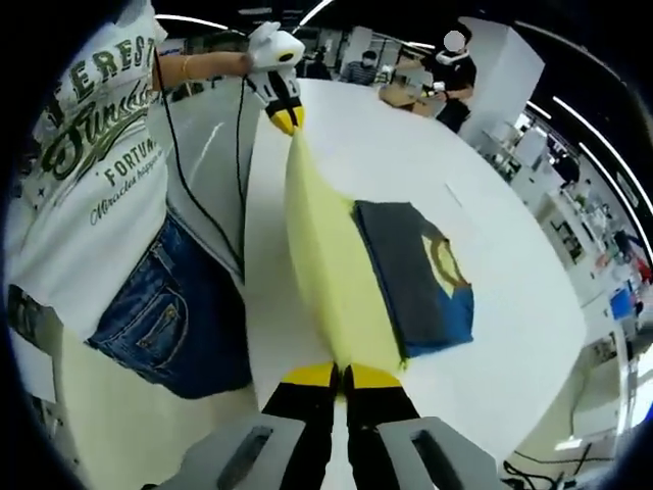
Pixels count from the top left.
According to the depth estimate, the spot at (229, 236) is 337 mm from the camera.
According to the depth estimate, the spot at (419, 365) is 274 mm from the camera.
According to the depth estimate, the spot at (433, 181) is 591 mm from the camera.
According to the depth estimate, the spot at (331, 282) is 144 mm from the camera.
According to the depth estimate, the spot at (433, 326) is 311 mm from the camera.
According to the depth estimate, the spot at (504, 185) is 780 mm from the camera.
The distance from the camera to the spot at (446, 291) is 351 mm.
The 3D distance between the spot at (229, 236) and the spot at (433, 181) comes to 582 mm.
